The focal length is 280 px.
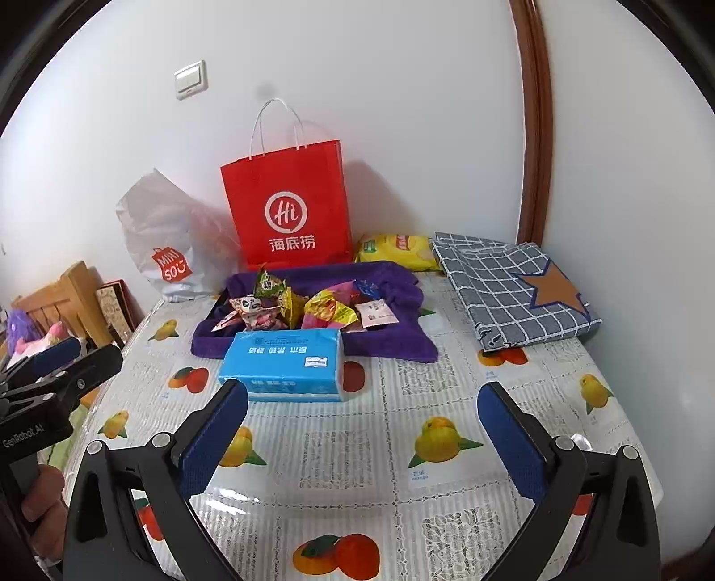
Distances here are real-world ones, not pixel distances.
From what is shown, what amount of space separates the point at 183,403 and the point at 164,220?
34.4cm

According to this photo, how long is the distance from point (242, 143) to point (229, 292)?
33.9 centimetres

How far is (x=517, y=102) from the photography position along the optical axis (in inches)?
17.45

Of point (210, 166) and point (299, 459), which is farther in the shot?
point (210, 166)

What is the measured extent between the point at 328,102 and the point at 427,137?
229 millimetres

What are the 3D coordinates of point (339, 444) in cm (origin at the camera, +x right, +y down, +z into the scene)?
(-2.6, 15.9, 28.2)

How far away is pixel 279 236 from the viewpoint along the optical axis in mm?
513

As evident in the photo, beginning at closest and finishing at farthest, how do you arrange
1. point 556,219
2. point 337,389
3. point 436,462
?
point 436,462
point 337,389
point 556,219

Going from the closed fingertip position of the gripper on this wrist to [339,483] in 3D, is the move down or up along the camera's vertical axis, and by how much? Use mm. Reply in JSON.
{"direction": "down", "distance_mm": 148}

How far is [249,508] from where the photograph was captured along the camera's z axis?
21.2 centimetres

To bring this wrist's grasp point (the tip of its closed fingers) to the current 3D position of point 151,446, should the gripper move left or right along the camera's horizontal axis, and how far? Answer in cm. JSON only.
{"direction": "left", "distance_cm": 6.7}

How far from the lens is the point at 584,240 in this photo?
0.419m

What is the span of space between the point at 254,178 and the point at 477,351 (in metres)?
0.475

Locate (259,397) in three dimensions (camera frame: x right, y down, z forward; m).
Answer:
(-0.133, 0.120, 0.324)

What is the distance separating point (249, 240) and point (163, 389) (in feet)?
1.087

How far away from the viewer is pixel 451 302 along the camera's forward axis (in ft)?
1.570

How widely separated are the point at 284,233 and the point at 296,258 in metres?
0.058

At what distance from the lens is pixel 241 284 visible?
1.777ft

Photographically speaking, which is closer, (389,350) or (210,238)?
(389,350)

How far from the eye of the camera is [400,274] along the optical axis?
49.6cm

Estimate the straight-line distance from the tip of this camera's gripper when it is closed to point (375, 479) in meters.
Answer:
0.183

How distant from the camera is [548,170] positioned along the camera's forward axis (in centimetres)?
48.4

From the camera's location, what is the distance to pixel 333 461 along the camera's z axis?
0.864 feet

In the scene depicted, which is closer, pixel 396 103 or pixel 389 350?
pixel 389 350

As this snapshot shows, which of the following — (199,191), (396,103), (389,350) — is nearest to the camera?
(389,350)

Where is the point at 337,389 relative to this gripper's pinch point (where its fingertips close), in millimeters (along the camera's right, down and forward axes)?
(-31, 63, 180)

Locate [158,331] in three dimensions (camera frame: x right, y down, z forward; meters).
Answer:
(-0.435, 0.059, 0.466)
